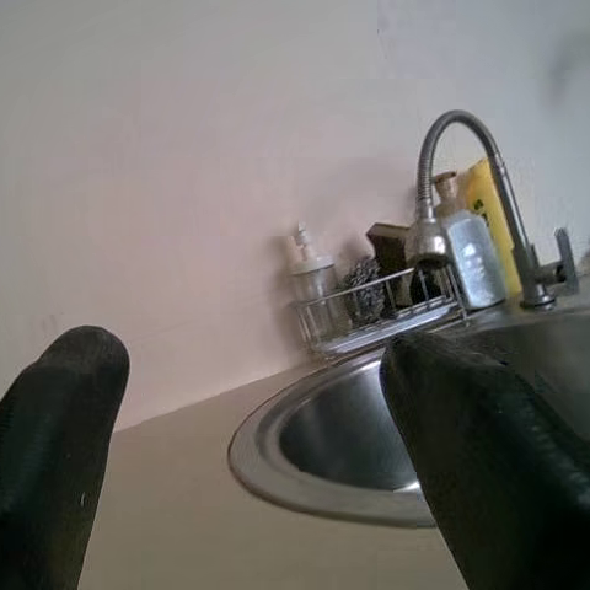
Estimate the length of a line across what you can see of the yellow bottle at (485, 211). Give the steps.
Physical size ≈ 18.5 cm
Endpoints: (472, 166), (511, 295)
Size in the image = sqrt((511 - 472)^2 + (295 - 166)^2) = 135 px
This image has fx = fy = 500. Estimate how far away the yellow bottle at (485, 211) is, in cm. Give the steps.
Distance = focal length * physical size / size in the image = 500 * 18.5 / 135 = 68.5 cm
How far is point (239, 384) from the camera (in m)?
0.67
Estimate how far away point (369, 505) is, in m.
0.28
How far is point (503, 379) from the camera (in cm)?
7.1
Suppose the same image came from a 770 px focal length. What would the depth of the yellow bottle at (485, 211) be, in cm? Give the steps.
Distance = focal length * physical size / size in the image = 770 * 18.5 / 135 = 105.5 cm
